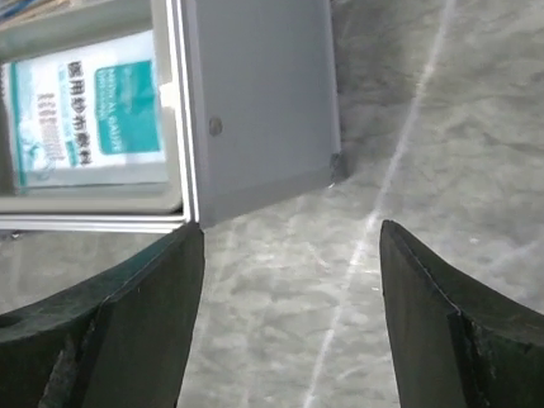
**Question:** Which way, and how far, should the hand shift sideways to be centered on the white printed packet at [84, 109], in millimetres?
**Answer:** left: 90 mm

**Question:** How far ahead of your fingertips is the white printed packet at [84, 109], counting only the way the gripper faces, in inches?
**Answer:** 2.9 in

